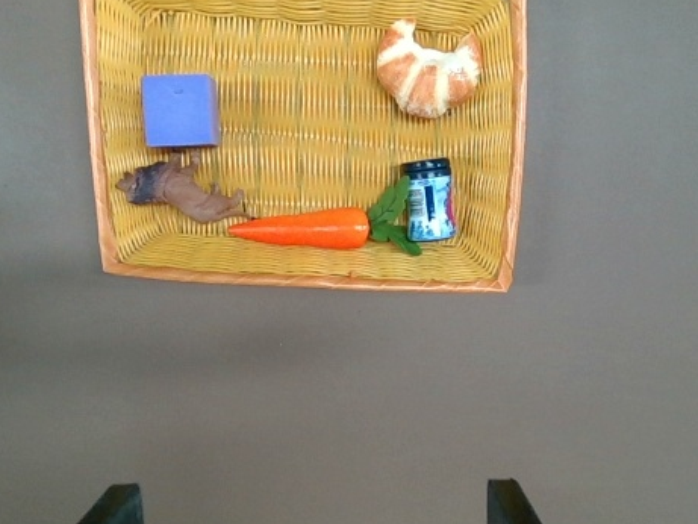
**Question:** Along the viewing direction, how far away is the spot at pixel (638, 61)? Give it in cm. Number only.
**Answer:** 59.3

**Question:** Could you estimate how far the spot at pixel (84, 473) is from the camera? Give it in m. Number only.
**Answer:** 0.658

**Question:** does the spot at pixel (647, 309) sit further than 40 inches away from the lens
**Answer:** Nope.

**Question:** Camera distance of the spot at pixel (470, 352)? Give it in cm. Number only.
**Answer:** 64.1

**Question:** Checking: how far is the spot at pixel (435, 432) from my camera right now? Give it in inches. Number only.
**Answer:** 25.9

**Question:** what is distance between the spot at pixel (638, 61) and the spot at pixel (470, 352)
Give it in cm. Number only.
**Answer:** 34.6

